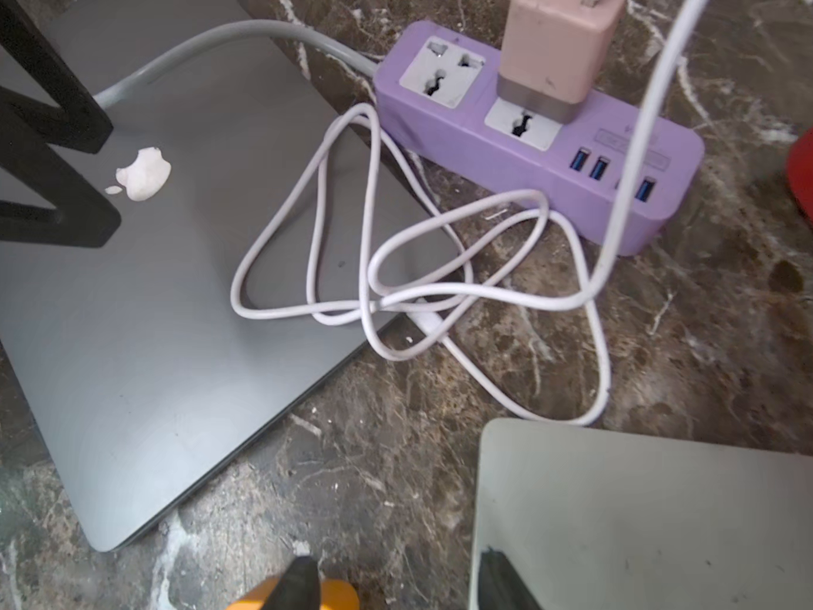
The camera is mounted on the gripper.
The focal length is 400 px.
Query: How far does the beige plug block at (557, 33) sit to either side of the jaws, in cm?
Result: 6.1cm to the right.
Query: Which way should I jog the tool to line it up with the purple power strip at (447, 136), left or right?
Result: Right.
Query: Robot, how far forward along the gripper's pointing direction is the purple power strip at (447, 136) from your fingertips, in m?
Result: 0.162m.
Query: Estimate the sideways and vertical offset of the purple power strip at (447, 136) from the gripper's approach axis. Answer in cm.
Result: 2.4cm to the right, 8.9cm up.
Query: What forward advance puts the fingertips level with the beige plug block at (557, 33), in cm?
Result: 12.7cm.
